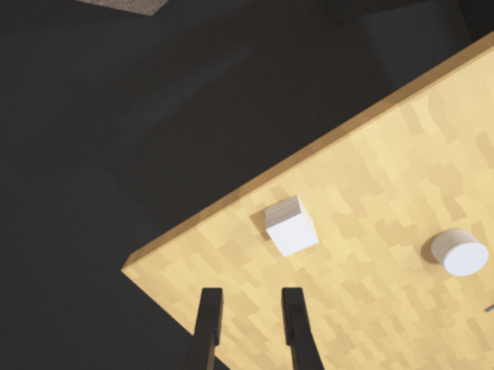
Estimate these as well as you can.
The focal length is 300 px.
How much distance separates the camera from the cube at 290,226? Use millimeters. 243mm
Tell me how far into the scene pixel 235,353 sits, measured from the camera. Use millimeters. 366mm
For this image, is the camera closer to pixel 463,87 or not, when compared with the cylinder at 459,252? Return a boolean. True
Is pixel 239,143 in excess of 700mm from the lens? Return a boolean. True
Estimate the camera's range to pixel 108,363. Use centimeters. 180.6cm
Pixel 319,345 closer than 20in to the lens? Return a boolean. True
